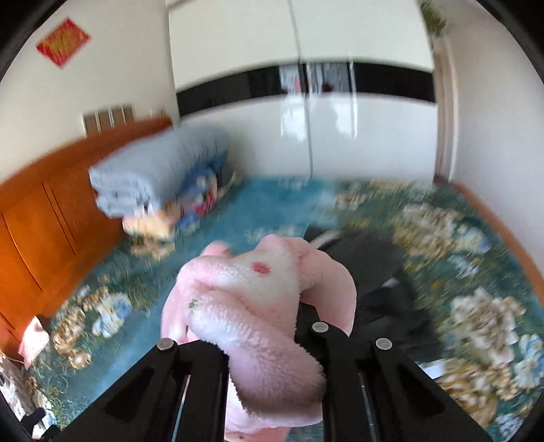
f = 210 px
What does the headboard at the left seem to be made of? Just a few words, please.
Brown wood
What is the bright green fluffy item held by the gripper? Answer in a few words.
It's pink, perhaps a garment
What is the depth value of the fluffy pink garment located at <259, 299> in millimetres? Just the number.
83
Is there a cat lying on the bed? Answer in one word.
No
